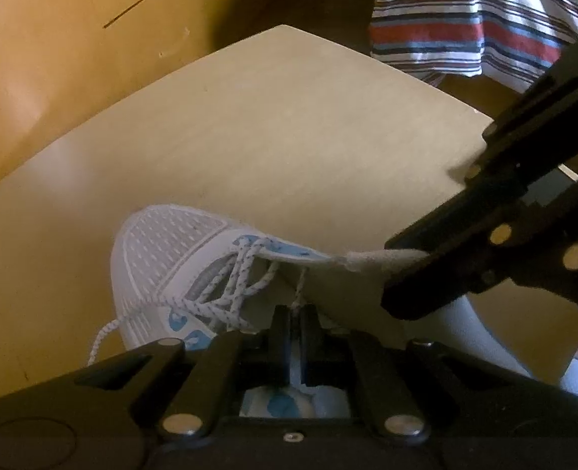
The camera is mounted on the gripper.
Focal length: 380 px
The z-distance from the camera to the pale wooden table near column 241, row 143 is 13 in.
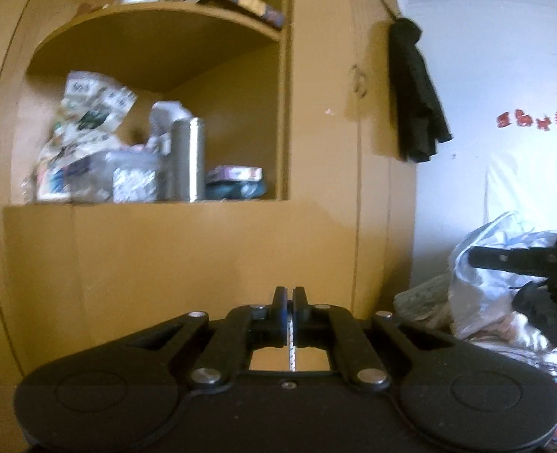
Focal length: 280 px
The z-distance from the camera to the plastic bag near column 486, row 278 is 31 in.
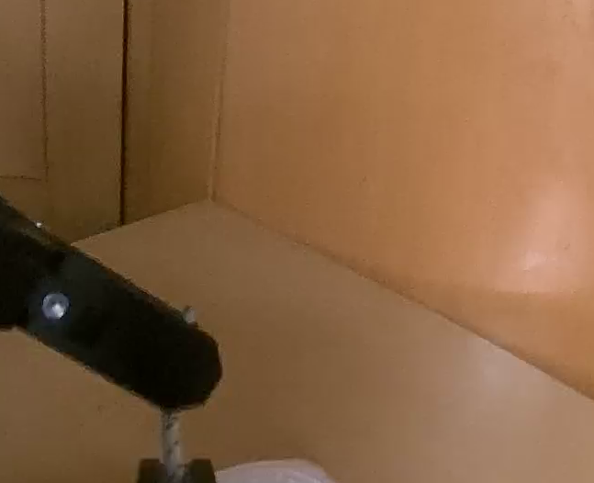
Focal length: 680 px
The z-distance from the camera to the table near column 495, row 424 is 18 in.
